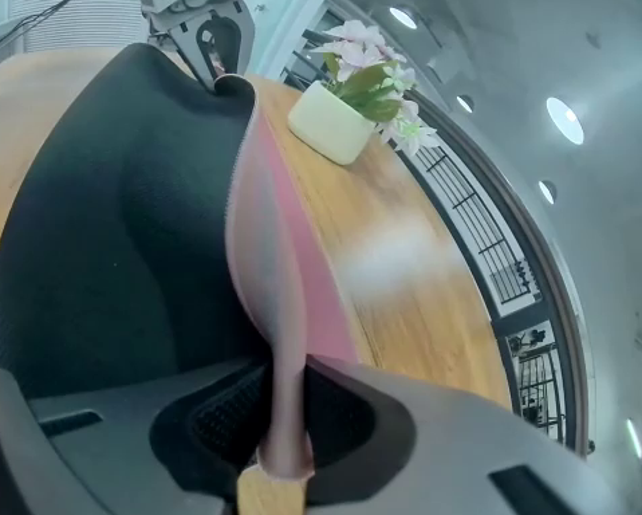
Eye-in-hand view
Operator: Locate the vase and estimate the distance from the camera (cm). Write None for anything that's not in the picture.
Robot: x=333, y=124, 25 centimeters
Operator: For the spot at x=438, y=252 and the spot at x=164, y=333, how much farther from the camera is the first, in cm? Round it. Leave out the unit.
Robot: 29
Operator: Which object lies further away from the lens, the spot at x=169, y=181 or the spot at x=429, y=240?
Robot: spot at x=429, y=240
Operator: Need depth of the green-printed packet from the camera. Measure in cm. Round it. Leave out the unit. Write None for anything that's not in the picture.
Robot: None
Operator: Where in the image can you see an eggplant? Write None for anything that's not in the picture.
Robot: None
